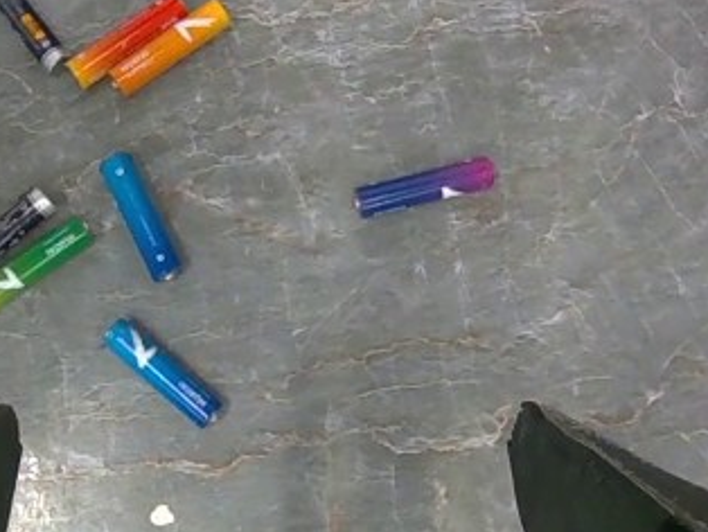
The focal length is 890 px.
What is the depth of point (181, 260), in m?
0.284
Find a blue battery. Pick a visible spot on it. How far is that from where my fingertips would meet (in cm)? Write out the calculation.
Where the fingertips would meet: pixel (260, 429), depth: about 14.9 cm
Blue battery: pixel (134, 343), depth: about 27.2 cm
Forward = object depth - fingertip depth = 27.2 - 14.9 = 12.3 cm
Right of the fingertips: about -4.1 cm
Down from the fingertips: about -1.1 cm
Straight-line distance = sqrt(forward^2 + right^2 + down^2) = sqrt(12.3^2 + (-4.1)^2 + (-1.1)^2) = 13.0 cm
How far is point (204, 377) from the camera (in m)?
0.279
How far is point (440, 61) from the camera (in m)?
0.289
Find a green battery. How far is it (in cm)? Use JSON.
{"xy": [3, 285], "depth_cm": 27.6}
